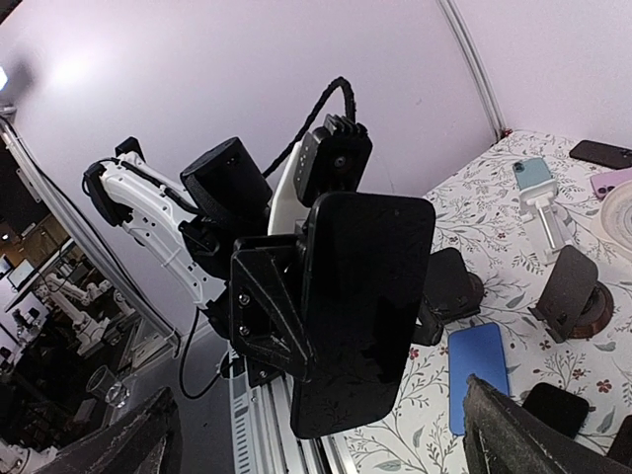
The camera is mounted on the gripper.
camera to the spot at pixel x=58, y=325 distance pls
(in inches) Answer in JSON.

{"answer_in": 118.2}

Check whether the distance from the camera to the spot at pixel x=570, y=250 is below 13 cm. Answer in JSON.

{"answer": false}

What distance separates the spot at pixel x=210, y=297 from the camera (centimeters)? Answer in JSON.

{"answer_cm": 51.5}

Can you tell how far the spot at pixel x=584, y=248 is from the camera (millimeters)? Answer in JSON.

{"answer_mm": 379}

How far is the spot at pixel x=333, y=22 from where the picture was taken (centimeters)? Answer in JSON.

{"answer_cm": 63.0}

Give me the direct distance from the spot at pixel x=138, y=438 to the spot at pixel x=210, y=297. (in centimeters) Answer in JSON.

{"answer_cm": 46.6}

